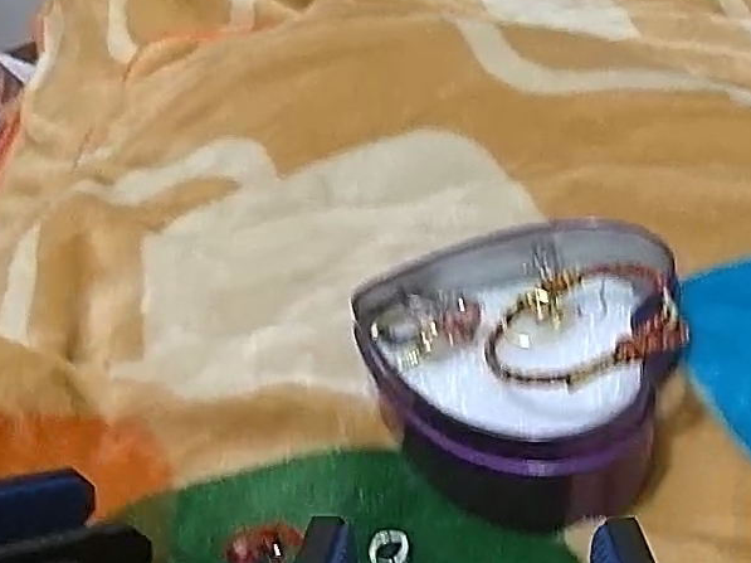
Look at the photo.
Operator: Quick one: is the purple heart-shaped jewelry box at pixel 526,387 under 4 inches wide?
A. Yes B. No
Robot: A.
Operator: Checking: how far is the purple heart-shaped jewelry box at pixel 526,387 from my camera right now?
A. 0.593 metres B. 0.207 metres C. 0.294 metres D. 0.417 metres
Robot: B.
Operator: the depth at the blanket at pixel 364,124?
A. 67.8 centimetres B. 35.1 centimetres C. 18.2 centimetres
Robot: B.
